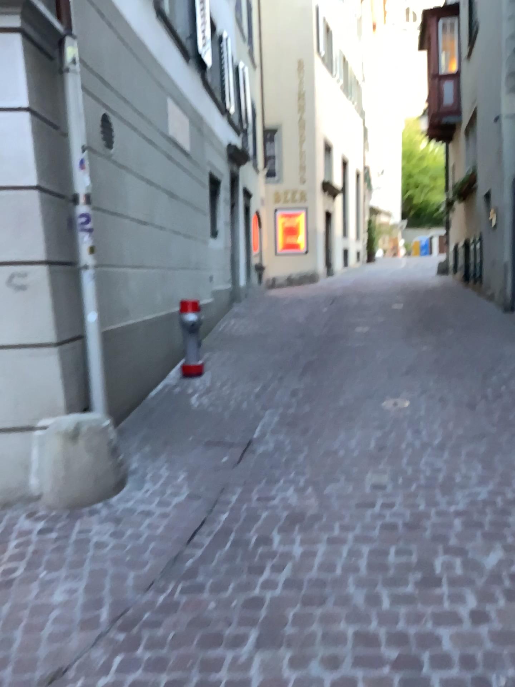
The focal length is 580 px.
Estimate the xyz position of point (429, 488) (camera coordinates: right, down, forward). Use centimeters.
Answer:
(92, 81, 306)

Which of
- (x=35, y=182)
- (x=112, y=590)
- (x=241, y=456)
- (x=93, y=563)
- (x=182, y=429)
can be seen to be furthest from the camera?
(x=182, y=429)

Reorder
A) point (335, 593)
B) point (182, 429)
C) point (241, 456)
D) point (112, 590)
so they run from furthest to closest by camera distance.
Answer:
1. point (182, 429)
2. point (241, 456)
3. point (112, 590)
4. point (335, 593)

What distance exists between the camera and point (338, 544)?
2.56 meters

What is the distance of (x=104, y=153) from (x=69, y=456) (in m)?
2.32

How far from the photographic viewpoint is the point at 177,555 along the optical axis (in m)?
2.62

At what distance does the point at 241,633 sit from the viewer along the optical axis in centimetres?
203

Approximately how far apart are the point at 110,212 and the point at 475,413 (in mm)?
3010

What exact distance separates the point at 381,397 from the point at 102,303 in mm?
2262

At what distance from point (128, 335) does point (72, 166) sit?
4.97ft

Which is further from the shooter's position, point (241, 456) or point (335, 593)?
point (241, 456)

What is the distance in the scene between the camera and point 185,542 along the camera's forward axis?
272 centimetres

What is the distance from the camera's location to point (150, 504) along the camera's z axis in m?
3.09

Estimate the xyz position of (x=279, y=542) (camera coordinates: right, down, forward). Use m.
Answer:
(0.10, 0.94, 2.63)

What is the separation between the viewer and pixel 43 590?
241cm

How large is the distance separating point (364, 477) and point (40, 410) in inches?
74.7

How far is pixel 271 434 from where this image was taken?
13.1 feet

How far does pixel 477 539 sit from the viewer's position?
239 centimetres

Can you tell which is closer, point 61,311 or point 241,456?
point 61,311

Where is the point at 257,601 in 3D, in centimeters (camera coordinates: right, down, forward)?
(0, 101, 220)

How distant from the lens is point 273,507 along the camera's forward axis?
298 cm

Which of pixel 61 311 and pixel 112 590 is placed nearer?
pixel 112 590

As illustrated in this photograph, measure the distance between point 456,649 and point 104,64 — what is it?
431 centimetres
